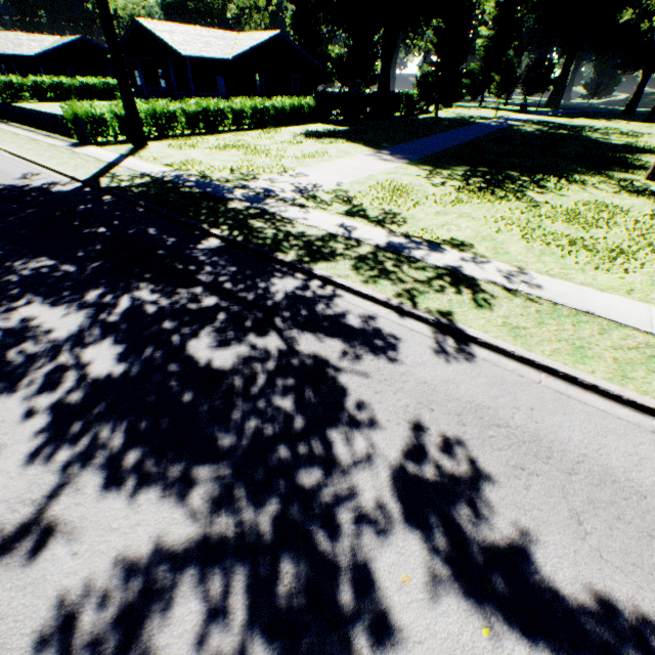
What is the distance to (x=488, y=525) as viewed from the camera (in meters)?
3.25

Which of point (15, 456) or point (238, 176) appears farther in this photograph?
point (238, 176)

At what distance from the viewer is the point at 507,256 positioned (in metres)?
8.37

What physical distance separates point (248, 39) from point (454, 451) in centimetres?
4015

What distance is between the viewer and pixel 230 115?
24.9 meters

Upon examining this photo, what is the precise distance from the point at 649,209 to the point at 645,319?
31.2 ft

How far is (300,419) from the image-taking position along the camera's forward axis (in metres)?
4.18

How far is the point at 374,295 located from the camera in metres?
6.45

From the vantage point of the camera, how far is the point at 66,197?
11.0m

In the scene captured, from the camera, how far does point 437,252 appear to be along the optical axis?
8188 millimetres

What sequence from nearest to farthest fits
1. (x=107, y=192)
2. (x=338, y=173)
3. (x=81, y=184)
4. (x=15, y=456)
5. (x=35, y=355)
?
(x=15, y=456)
(x=35, y=355)
(x=107, y=192)
(x=81, y=184)
(x=338, y=173)

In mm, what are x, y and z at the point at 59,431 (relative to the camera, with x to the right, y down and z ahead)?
(-3208, 1245, 3926)

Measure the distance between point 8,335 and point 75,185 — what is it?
9672 mm

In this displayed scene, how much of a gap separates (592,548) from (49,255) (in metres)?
10.7

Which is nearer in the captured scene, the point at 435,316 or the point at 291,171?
the point at 435,316

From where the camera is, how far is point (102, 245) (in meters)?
8.11

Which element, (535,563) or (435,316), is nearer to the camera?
(535,563)

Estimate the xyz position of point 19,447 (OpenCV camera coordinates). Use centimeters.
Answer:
(-351, 137, 374)

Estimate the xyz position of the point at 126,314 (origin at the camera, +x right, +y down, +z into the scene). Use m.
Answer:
(-3.58, -0.23, 5.84)

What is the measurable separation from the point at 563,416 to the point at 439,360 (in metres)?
1.72

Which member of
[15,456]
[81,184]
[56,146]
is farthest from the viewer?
[56,146]

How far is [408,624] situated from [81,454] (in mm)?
3716

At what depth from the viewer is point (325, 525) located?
10.5 ft
